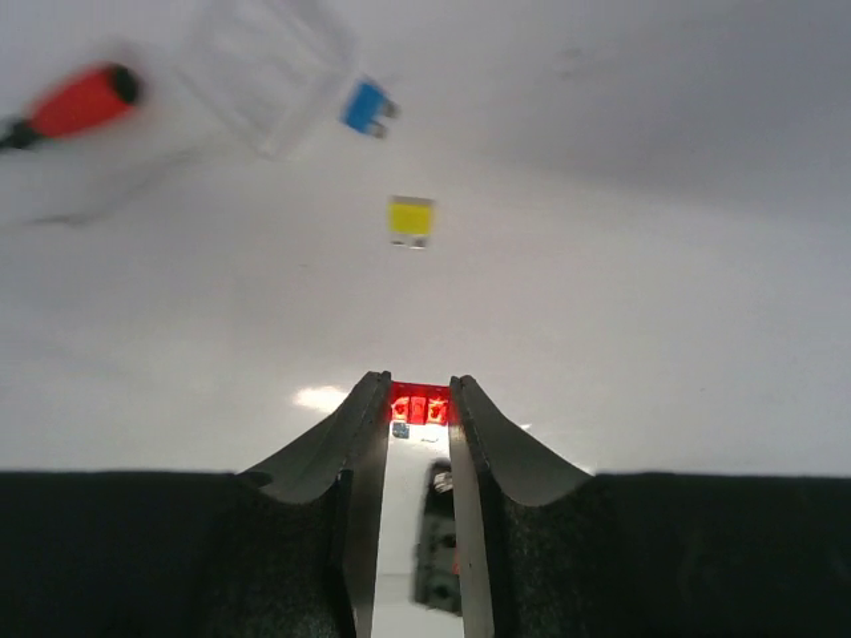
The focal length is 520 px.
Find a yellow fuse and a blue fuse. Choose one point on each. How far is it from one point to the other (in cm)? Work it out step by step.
Yellow fuse: pixel (412, 213), depth ≈ 22.9 cm
Blue fuse: pixel (367, 105), depth ≈ 22.0 cm
Gap across the image ≈ 4.8 cm
Depth gap = 22.9 − 22.0 = 0.9 cm
Distance = √(gap across the image² + depth gap²) = √(4.8² + 0.9²) = 4.9 cm
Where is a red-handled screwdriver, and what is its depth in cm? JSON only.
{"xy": [101, 93], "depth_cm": 22.8}
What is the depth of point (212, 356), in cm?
27.9
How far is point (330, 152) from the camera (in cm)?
23.1
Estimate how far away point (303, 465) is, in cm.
8.1
